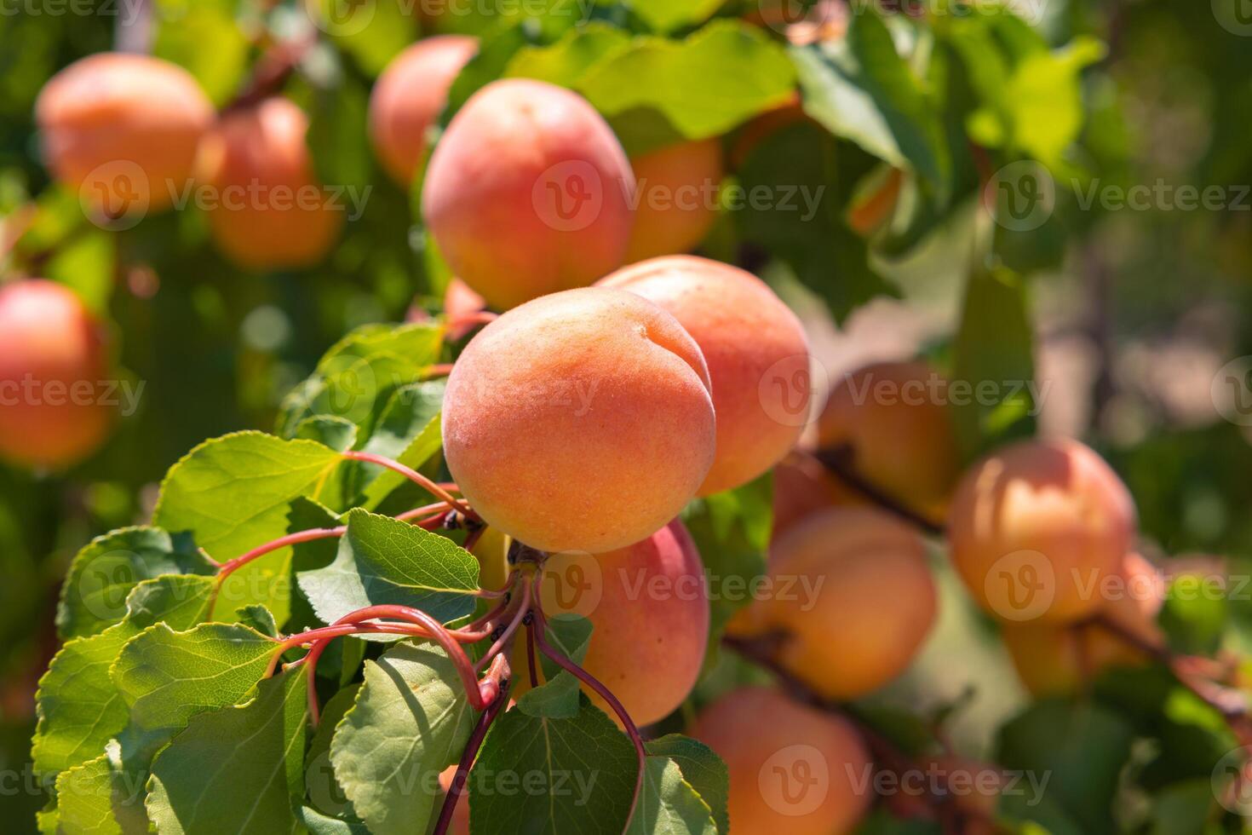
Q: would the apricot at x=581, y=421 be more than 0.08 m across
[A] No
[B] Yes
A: [A] No
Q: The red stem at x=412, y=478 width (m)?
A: 0.002 m.
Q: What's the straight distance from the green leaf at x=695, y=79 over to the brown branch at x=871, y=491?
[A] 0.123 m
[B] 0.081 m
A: [A] 0.123 m
